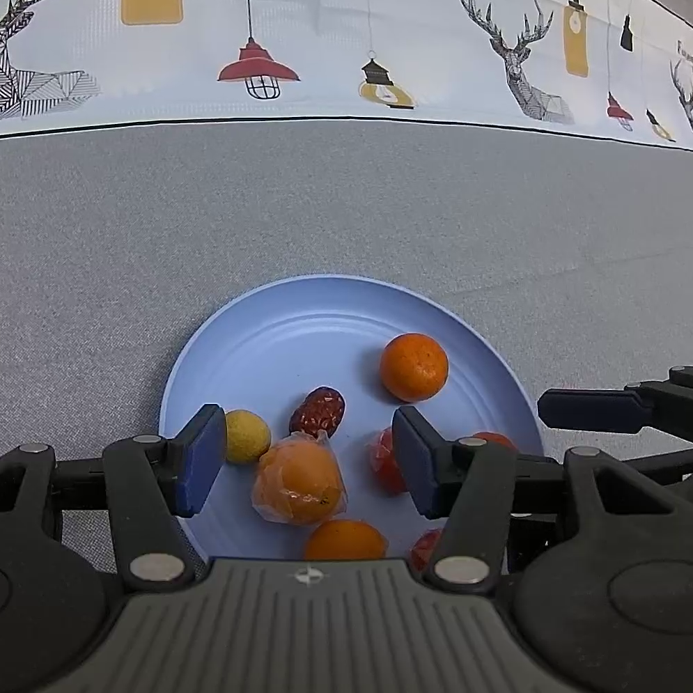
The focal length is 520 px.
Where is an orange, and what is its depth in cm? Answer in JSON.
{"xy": [415, 365], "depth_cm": 26.7}
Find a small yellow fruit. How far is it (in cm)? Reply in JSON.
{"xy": [248, 434], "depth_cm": 22.4}
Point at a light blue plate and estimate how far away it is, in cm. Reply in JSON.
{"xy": [302, 333], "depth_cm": 28.9}
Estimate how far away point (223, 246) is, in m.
0.331
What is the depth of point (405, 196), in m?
0.413
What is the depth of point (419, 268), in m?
0.361
